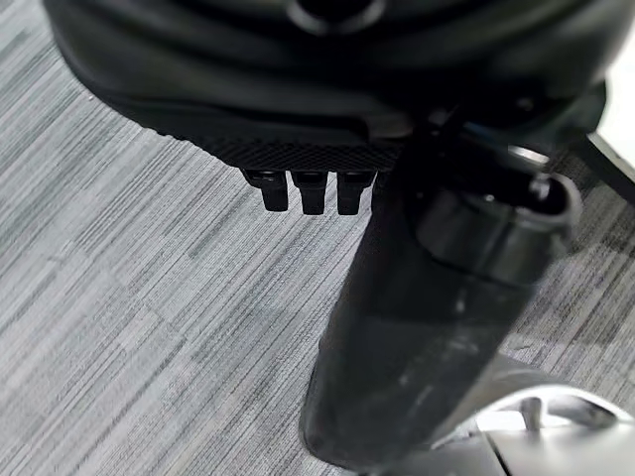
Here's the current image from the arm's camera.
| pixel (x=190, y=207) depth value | 61.0 centimetres |
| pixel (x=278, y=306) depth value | 58.8 centimetres |
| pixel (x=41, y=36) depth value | 65.6 centimetres |
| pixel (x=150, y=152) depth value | 62.4 centimetres |
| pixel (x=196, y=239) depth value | 60.2 centimetres |
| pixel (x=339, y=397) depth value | 7.5 centimetres |
